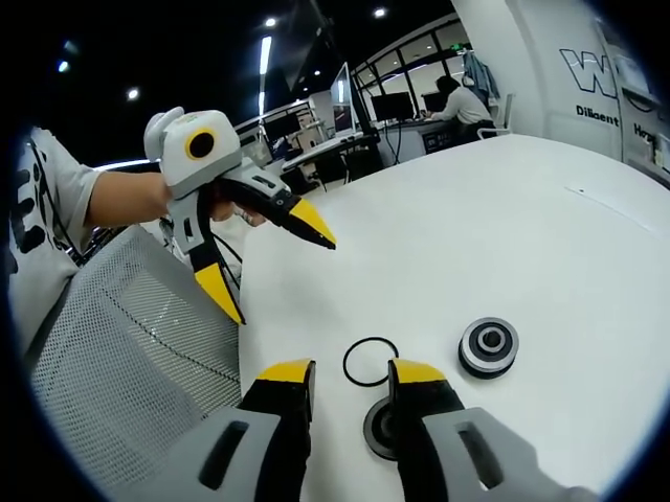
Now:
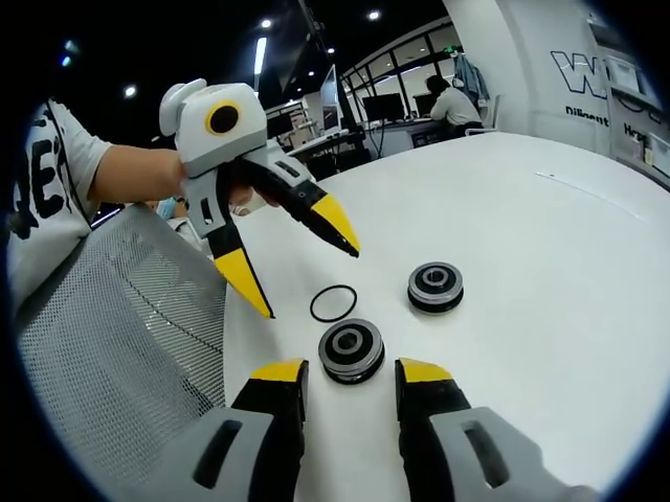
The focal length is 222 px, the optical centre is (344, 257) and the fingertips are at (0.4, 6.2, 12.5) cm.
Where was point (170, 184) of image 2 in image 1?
[159, 206]
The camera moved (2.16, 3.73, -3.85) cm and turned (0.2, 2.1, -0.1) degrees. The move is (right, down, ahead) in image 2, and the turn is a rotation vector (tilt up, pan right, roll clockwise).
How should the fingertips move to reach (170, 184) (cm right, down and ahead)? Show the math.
Same point in image 1: (159, 206)
Lens distortion: too large to triangulate
Depth by eye ~ 16.8 cm
Right of the camera ~ -18.0 cm
Down from the camera ~ -7.6 cm
From the fingertips = (right, down, depth) - fingertips = (-18.0, -7.6, 16.8) - (0.4, 6.2, 12.5) = (-18.4, -13.8, 4.3) cm
Between the fingers? no
